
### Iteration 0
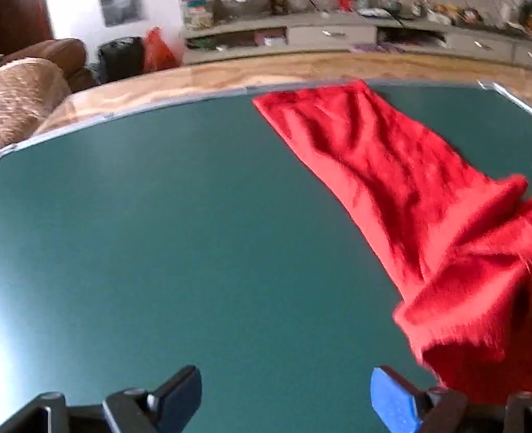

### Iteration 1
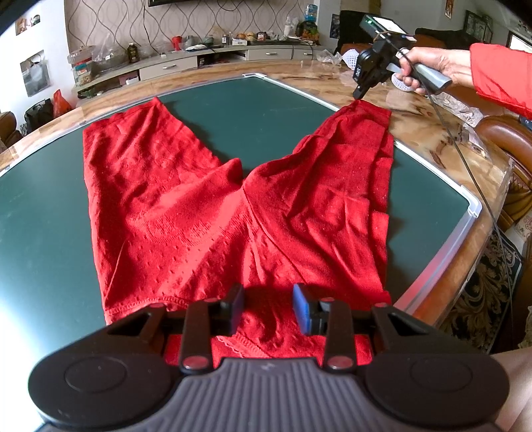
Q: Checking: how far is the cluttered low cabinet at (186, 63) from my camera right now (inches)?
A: 60 inches.
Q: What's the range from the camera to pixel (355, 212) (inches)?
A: 9 inches.
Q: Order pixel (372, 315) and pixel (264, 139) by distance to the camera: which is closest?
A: Pixel (372, 315).
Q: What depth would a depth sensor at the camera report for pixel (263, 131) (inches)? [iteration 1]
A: 13 inches.
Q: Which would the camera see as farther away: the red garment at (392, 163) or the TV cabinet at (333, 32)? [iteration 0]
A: The TV cabinet.
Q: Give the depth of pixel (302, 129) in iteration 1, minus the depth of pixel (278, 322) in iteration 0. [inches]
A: 5 inches.
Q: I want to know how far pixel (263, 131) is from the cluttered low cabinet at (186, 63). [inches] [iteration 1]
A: 69 inches.
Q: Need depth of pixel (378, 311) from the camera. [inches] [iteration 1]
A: 3 inches.
